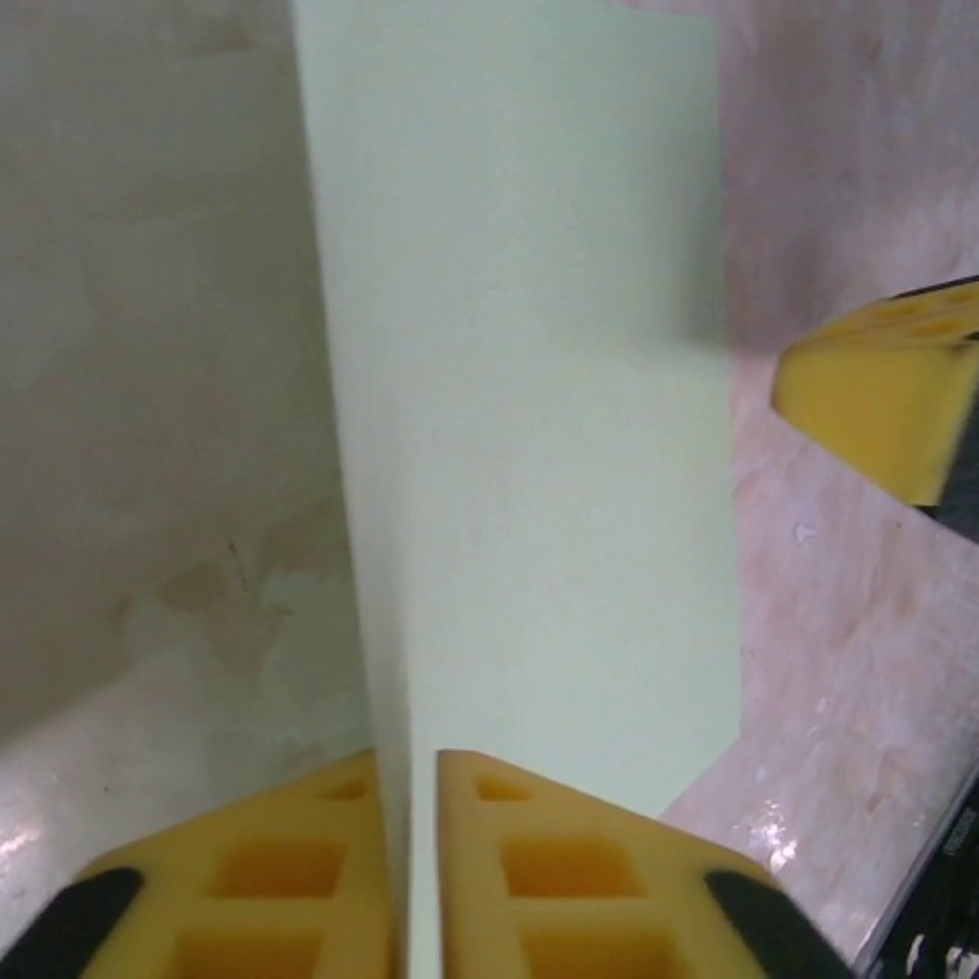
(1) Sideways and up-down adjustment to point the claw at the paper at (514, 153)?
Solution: right 0.017 meters, up 0.064 meters
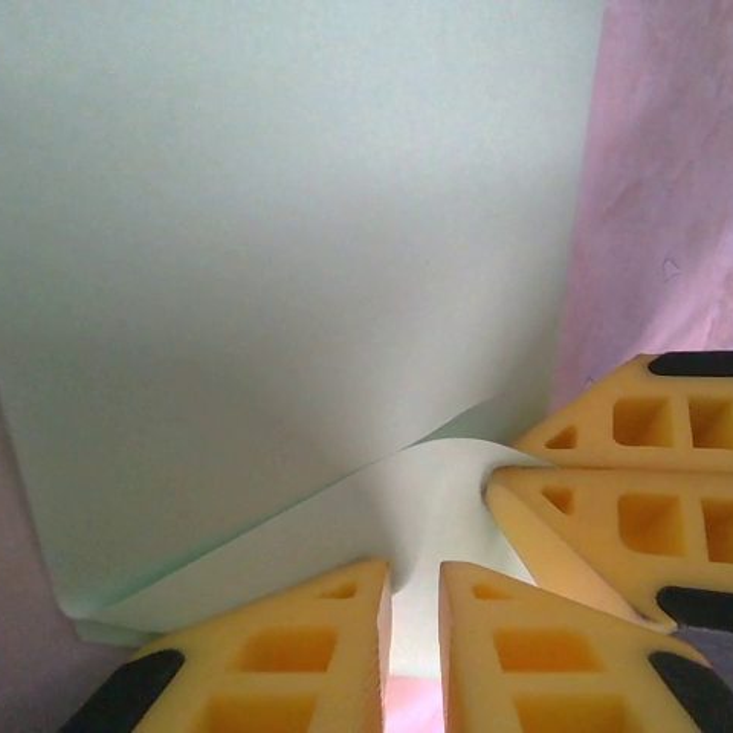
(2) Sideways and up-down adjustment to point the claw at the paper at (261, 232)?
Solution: left 0.017 meters, up 0.057 meters
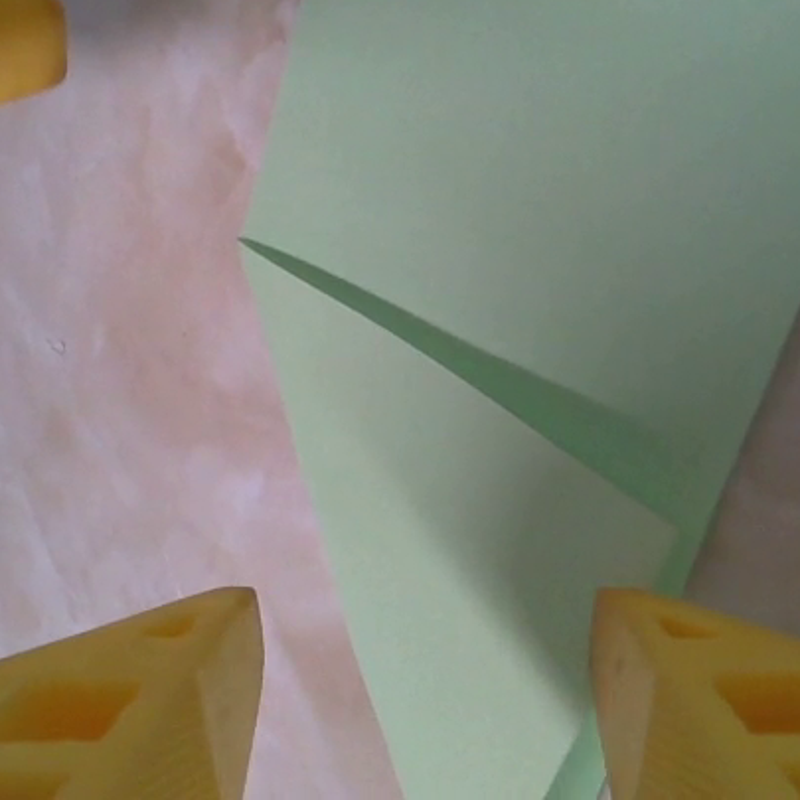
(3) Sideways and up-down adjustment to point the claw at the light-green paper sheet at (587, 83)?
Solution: right 0.023 meters, up 0.056 meters
